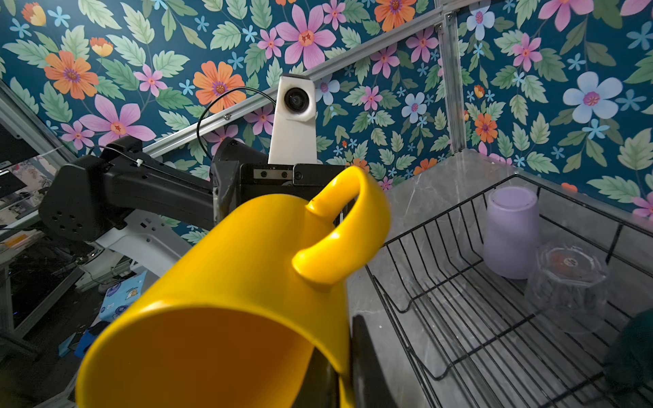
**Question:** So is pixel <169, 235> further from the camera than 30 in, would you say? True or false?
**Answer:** False.

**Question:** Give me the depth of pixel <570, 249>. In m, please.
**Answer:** About 0.302 m.

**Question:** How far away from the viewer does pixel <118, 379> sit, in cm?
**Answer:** About 6.8 cm.

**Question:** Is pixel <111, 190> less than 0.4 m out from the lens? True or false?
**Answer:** True.

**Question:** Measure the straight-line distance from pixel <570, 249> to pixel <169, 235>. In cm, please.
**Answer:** About 57.9 cm.

